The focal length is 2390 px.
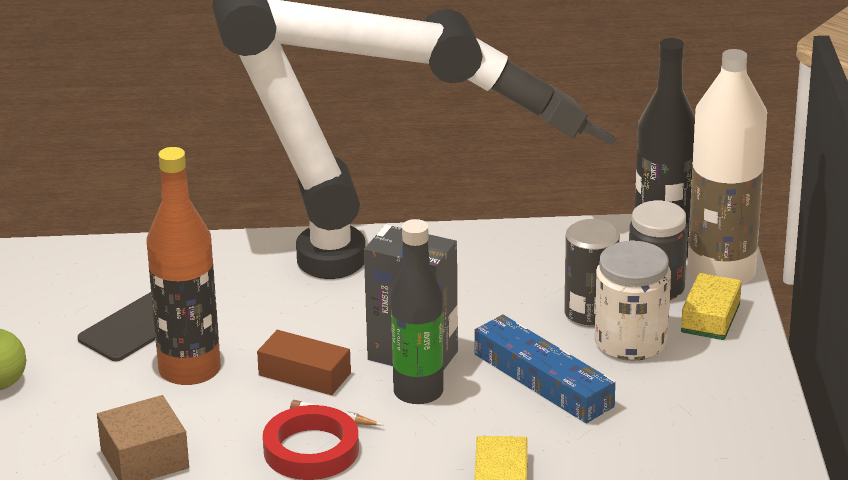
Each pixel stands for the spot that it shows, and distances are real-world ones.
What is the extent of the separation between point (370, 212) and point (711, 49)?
3.011 feet

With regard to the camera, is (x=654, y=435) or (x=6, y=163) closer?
(x=654, y=435)

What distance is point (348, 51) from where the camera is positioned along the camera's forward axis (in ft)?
9.721

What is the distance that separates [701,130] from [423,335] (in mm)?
447

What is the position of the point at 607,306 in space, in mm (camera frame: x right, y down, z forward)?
(220, 80, 2875)

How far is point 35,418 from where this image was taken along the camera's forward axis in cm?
282.9

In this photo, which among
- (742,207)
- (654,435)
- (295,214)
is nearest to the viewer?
(654,435)

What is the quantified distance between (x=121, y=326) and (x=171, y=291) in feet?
0.618

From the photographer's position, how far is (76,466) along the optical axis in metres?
2.750

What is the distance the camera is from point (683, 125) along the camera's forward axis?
2.987 m

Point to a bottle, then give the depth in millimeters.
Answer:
[182, 281], 2800 millimeters

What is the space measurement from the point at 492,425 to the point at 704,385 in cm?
26.6

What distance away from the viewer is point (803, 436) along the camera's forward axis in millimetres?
2776

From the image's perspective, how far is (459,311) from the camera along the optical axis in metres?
3.003

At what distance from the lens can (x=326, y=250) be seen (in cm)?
306.2

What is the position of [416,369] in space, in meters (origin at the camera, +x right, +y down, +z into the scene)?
(-0.009, 0.152, 2.813)

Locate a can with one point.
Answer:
[585, 266]

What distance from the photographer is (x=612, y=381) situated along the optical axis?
2.807 metres

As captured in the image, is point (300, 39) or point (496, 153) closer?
point (300, 39)
